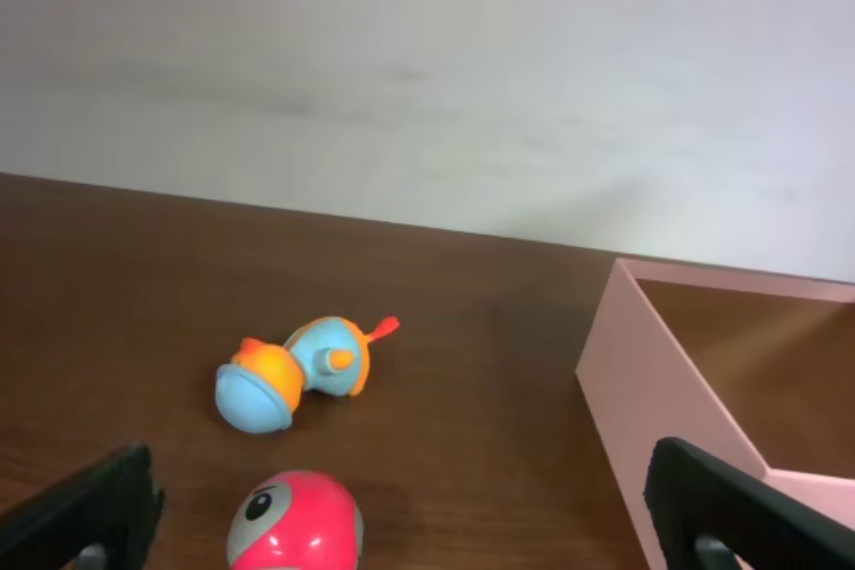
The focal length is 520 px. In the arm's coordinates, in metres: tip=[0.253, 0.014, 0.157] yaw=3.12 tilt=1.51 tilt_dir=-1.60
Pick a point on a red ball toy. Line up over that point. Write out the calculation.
Red ball toy: at (298, 520)
Spot straight below the gripper: below the picture
Error right in the picture ≈ -0.031 m
Error up in the picture ≈ 0.071 m
Picture right, in the arm's axes = (cos(yaw), sin(yaw)) = (cos(3.12), sin(3.12)) = (-1.000, 0.022)
Picture up, in the arm's axes = (-sin(yaw), cos(yaw)) = (-0.022, -1.000)
Move = error right × picture right + error up × picture up = -0.031 × (-1.000, 0.022) + 0.071 × (-0.022, -1.000) = (0.029, -0.072) m
Goal = tip + move = (0.253, 0.014) + (0.029, -0.072) = (0.282, -0.058) m
Distance to move = √(0.029² + (-0.072)²) = 0.078 m
Lined up already (within 0.02 m)? 0.078 ≥ 0.02, so no
